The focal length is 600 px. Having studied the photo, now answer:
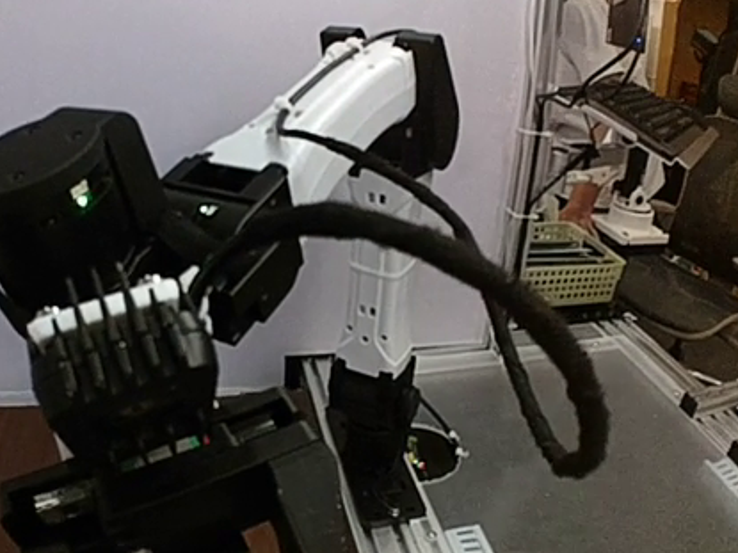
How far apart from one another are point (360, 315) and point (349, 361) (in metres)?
0.05

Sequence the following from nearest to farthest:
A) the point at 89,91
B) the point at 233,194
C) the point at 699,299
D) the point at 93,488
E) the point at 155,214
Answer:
the point at 93,488 < the point at 155,214 < the point at 233,194 < the point at 89,91 < the point at 699,299

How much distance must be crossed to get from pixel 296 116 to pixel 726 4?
17.384ft

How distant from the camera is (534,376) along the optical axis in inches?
32.53

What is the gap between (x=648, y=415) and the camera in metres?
0.75

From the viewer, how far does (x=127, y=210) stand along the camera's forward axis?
0.21 m

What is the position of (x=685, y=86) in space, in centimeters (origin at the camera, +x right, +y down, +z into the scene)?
(233.0, -137.0, 382.1)

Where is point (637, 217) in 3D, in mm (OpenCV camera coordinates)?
(634, -137, 1314)

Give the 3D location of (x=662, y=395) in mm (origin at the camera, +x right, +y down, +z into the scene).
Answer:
(430, 171, 793)

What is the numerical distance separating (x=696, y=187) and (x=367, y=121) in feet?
6.62

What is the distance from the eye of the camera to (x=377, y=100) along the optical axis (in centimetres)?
37.8

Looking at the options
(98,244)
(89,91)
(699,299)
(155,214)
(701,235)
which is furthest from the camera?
(701,235)

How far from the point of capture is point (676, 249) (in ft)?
6.70

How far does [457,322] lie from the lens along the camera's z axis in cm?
87.3

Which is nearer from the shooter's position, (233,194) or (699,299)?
(233,194)

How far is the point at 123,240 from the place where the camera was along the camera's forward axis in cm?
19.9

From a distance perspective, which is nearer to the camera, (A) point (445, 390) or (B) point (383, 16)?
(B) point (383, 16)

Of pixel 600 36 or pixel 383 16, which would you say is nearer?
pixel 383 16

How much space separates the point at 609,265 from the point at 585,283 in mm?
59

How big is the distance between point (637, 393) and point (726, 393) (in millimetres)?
141

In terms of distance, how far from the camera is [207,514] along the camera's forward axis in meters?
0.16

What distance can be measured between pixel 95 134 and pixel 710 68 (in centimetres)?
341.3

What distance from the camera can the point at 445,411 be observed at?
29.51 inches
